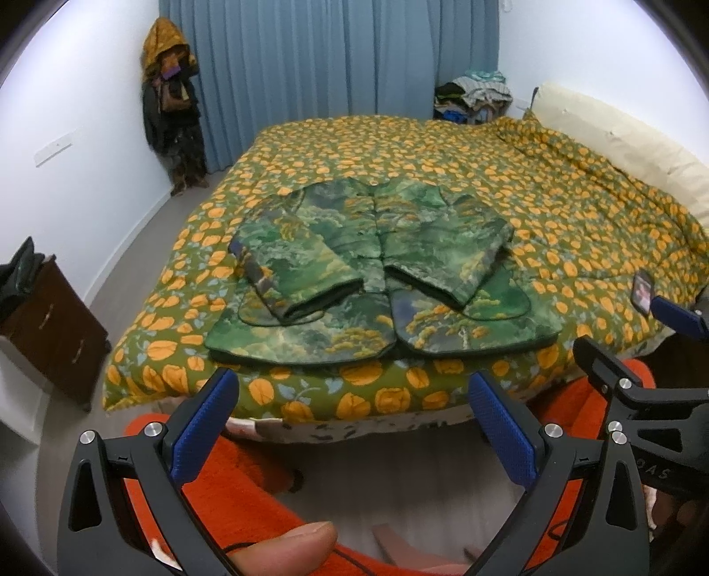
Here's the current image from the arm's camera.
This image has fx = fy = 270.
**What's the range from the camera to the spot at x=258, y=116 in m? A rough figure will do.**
2.0 meters

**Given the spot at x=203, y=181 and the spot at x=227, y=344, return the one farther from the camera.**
the spot at x=203, y=181

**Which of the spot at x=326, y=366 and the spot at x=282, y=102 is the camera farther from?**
the spot at x=282, y=102

